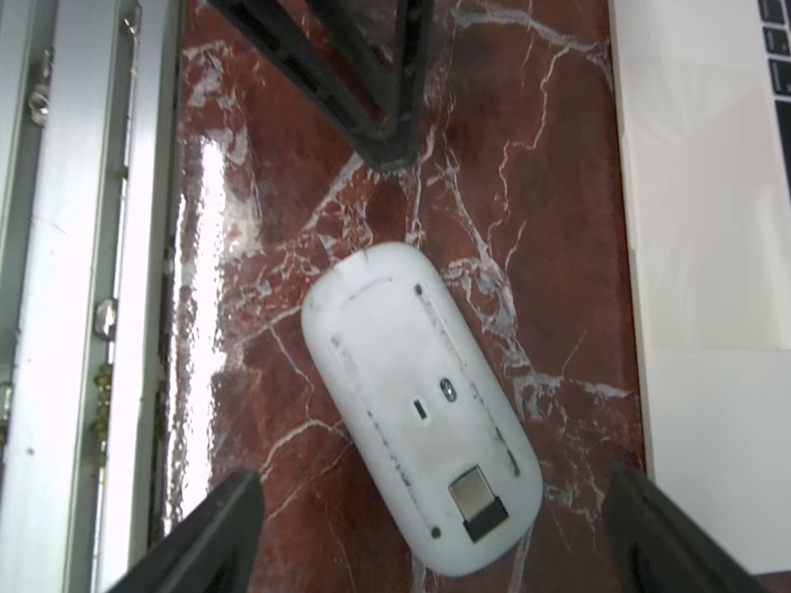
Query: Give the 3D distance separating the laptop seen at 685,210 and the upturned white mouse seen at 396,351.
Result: The straight-line distance between the laptop seen at 685,210 and the upturned white mouse seen at 396,351 is 15.3 cm.
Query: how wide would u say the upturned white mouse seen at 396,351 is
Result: The true width of the upturned white mouse seen at 396,351 is 5.3 cm.
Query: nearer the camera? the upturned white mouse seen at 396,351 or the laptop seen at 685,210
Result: The nearer to the camera, of the upturned white mouse seen at 396,351 and the laptop seen at 685,210, is the upturned white mouse.
